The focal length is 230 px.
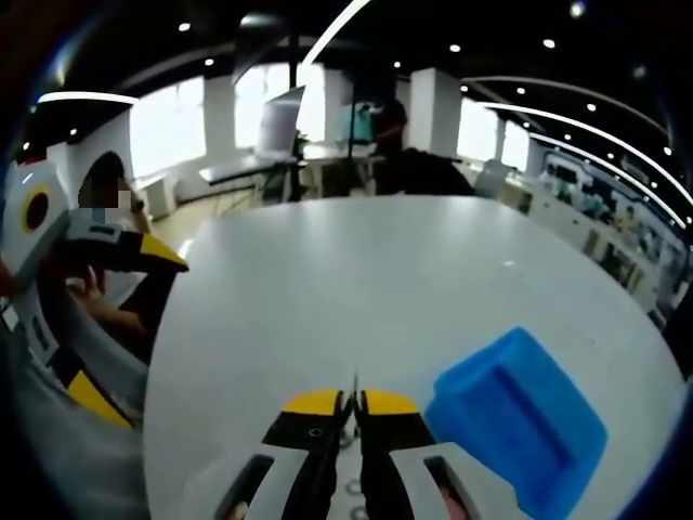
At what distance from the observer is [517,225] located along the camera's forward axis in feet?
2.013

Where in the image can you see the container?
(521, 418)

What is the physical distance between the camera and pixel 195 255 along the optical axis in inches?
14.58

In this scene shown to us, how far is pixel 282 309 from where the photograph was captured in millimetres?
270

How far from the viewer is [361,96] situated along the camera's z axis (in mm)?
1289

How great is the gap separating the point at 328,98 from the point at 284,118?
3.754 m

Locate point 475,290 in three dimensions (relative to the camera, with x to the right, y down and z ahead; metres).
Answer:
(0.195, 0.021, 0.316)

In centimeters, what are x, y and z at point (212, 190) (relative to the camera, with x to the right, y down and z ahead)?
(-253.2, -161.8, 351.0)

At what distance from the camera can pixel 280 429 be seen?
62mm

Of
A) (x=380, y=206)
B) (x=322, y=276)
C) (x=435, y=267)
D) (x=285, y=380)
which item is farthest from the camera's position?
(x=380, y=206)

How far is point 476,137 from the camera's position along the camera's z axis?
3651mm

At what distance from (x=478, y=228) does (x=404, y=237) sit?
258mm

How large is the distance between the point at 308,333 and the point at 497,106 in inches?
223.14

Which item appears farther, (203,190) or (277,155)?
(203,190)

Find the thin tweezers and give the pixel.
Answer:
(354,393)

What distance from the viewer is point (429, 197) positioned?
74.5cm

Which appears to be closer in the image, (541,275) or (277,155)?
(541,275)

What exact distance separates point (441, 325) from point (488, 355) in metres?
0.088

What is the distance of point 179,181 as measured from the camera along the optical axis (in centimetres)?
313.8
